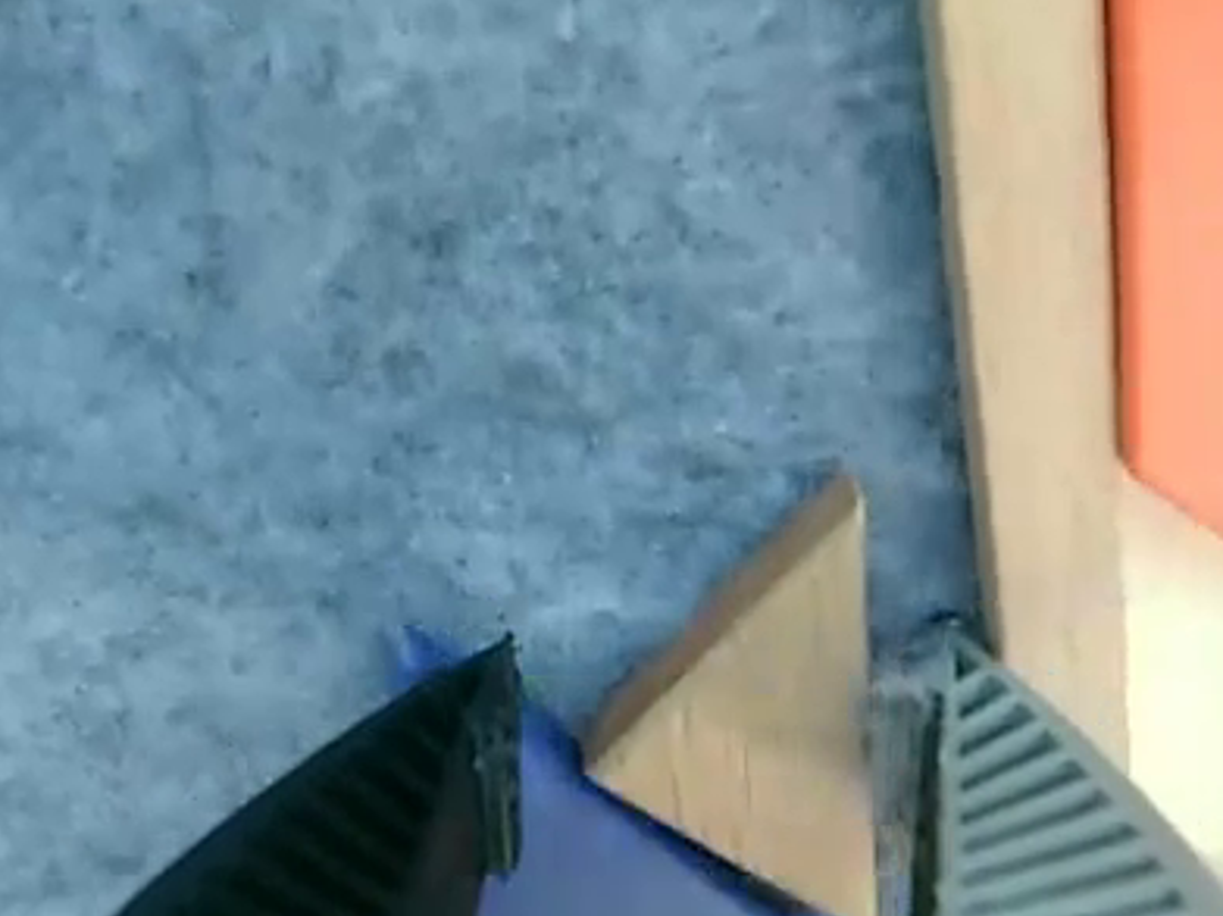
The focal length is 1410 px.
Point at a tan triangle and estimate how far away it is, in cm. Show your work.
Location: (761, 726)
Edge pixels: (594, 711), (863, 703)
Apparent size = √((863 - 594)² + (711 - 703)²) = 269 px
Real size ≈ 2.2 cm
Depth = focal length · real size / apparent size = 1410 · 2.2 / 269 = 11.5 cm
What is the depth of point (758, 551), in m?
0.110
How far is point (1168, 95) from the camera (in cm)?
8.4
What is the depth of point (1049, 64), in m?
0.085
